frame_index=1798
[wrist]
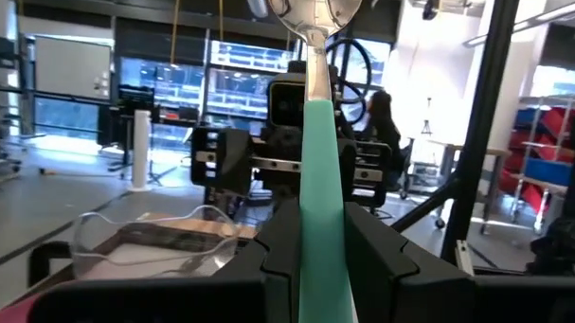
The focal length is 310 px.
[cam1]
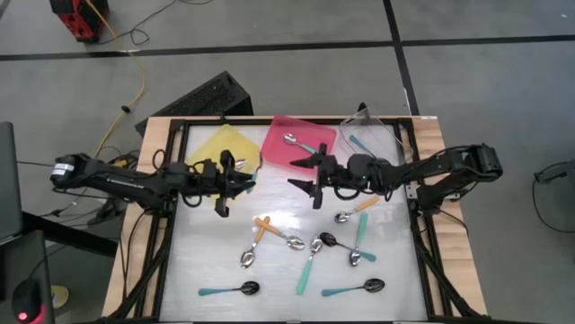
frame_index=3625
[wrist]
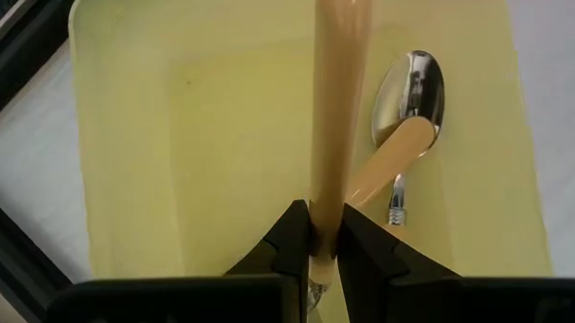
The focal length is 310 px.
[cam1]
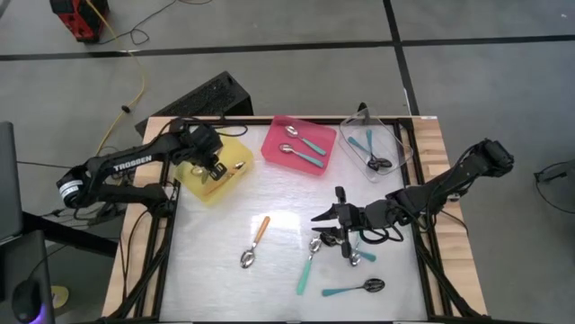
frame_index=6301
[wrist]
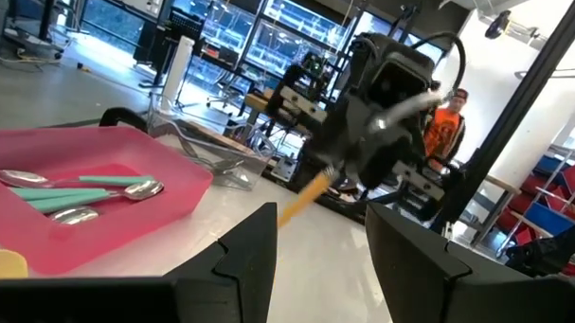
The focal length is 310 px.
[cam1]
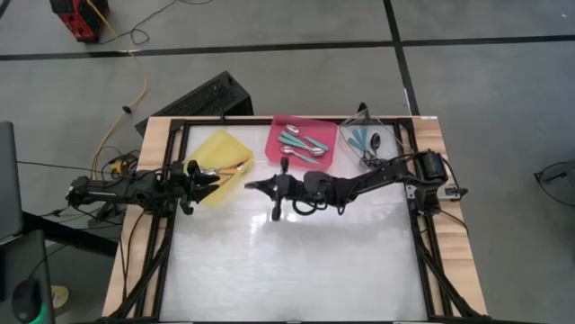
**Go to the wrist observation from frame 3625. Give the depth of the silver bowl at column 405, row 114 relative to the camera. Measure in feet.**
0.5 feet

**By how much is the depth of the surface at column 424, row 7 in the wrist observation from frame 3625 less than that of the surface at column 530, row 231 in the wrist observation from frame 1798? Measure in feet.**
11.2 feet

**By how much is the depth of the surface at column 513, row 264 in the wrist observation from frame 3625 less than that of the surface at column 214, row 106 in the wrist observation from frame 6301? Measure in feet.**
12.0 feet

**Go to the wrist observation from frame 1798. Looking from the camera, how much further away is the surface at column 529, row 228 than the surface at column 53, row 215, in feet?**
3.7 feet

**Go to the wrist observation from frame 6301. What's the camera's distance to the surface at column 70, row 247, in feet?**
1.0 feet

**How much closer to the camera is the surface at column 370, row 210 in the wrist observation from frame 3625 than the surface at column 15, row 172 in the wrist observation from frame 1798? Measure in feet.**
10.3 feet

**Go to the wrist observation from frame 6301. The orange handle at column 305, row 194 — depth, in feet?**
0.7 feet

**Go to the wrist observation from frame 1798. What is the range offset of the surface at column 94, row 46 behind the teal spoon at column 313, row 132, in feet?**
13.2 feet

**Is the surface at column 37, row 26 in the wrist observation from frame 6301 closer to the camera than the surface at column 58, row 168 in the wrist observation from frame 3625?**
No

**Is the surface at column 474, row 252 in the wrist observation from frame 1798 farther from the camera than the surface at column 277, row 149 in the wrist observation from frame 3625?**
Yes

